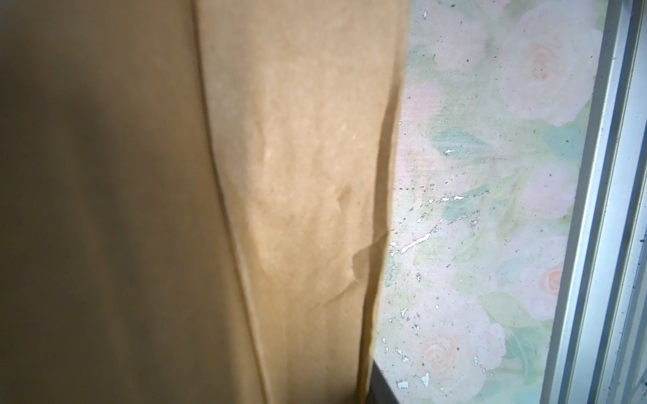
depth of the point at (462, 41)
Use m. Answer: About 0.196 m.
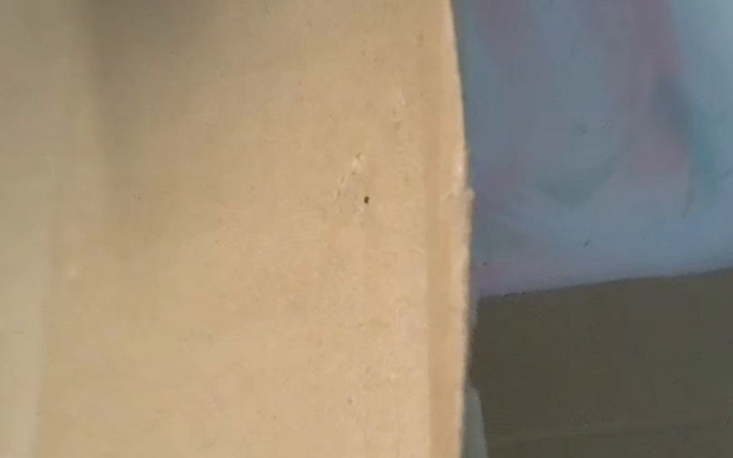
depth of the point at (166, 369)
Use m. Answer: About 0.162 m.
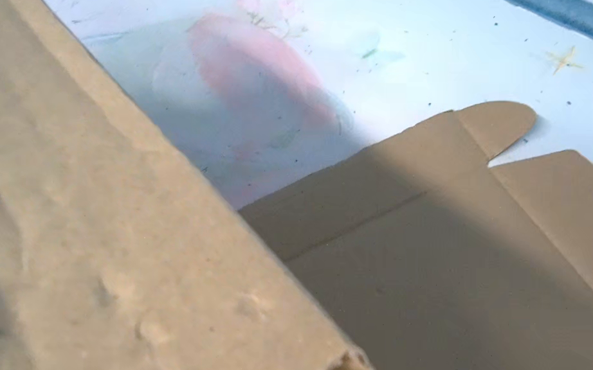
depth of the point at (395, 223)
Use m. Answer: About 0.285 m.
